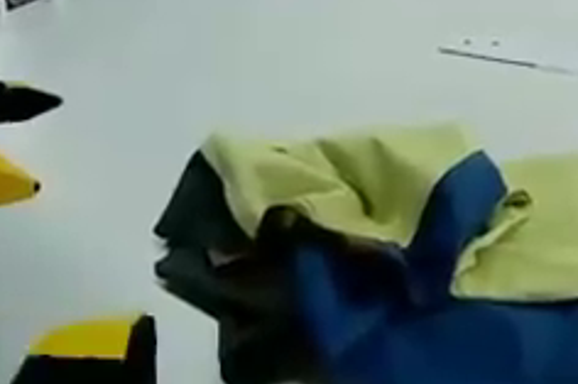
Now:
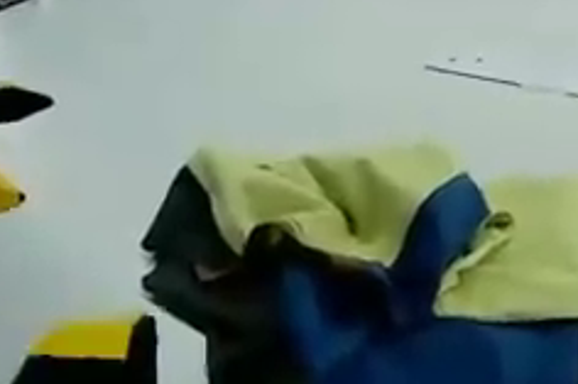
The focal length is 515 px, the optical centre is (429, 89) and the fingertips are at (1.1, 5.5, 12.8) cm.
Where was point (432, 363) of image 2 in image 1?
[450, 343]
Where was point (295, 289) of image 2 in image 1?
[309, 271]
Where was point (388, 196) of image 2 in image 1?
[403, 176]
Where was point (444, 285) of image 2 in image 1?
[462, 265]
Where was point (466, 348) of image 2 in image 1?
[485, 328]
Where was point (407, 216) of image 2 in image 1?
[423, 196]
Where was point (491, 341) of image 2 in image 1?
[510, 321]
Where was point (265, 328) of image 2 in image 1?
[280, 312]
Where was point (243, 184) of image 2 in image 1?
[256, 168]
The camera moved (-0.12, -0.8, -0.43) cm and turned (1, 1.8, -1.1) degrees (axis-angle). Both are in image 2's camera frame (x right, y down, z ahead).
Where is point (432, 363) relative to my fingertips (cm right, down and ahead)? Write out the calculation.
In image 1: (450, 343)
Lens distortion: too large to triangulate
Depth ≈ 23.8 cm
Right of the camera ≈ 0.1 cm
Down from the camera ≈ 14.1 cm
Offset = (right, down, depth) − fingertips = (0.1, 14.1, 23.8) − (1.1, 5.5, 12.8) = (-1.0, 8.6, 11.0) cm
Would closing now pinch that exact spot? no
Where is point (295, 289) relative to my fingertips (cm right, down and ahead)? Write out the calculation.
In image 1: (309, 271)
Lens distortion: too large to triangulate
Depth ≈ 24.7 cm
Right of the camera ≈ -7.0 cm
Down from the camera ≈ 10.4 cm
Offset = (right, down, depth) − fingertips = (-7.0, 10.4, 24.7) − (1.1, 5.5, 12.8) = (-8.1, 4.9, 11.9) cm
Would closing now pinch that exact spot? no
